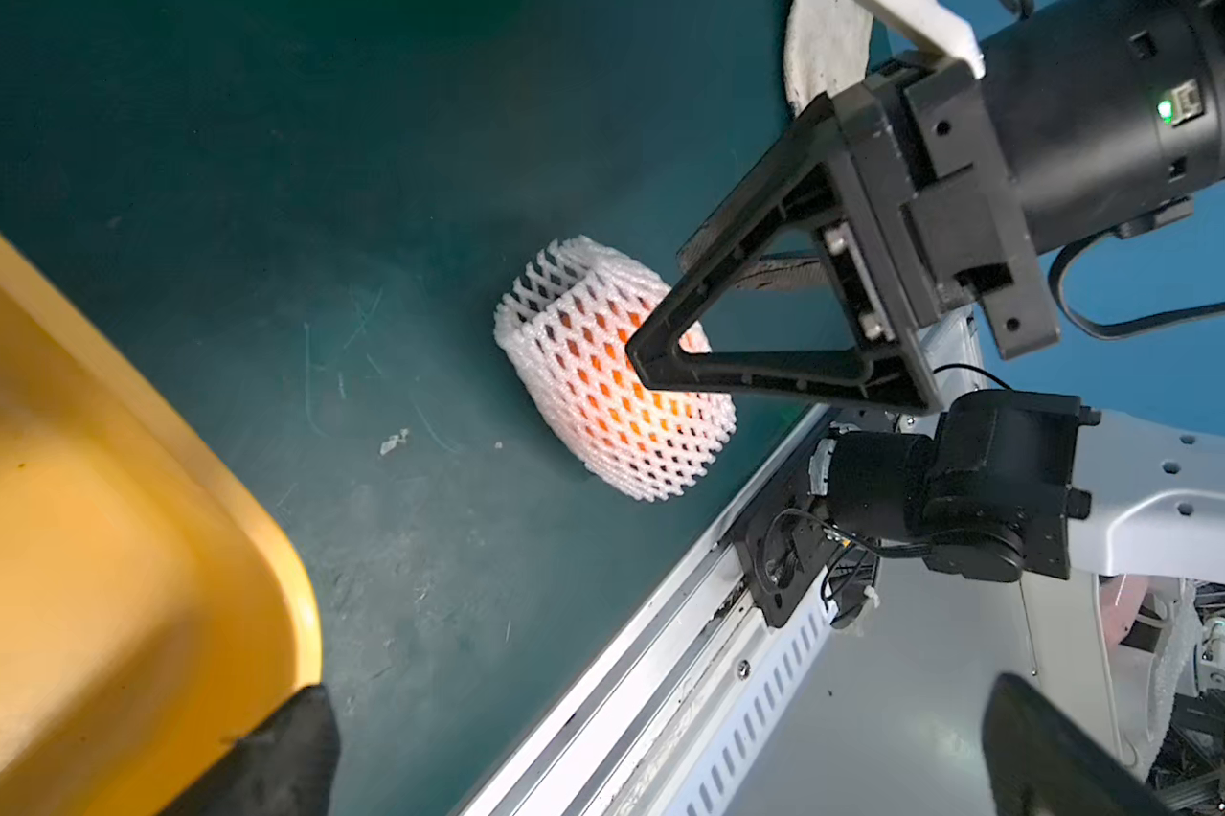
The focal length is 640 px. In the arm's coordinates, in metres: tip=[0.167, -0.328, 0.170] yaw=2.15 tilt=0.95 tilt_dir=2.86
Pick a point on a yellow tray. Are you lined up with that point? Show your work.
Yellow tray: at (37, 604)
Where the gripper would land if lowered vertically: (299, 520)
Error right in the picture: about -0.060 m
Error up in the picture: about -0.010 m
Picture right, in the arm's axes = (cos(yaw), sin(yaw)) = (cos(2.15), sin(2.15)) = (-0.547, 0.837)
Picture up, in the arm's axes = (-sin(yaw), cos(yaw)) = (-0.837, -0.547)
Move = error right * picture right + error up * picture up = -0.060 * (-0.547, 0.837) + (-0.010) * (-0.837, -0.547) = (0.041, -0.045) m
New position = tip + move = (0.167, -0.328) + (0.041, -0.045) = (0.208, -0.373) m
Distance to move = sqrt(0.041^2 + (-0.045)^2) = 0.061 m
Lined up (within 0.02 m)? 0.061 >= 0.02, so no
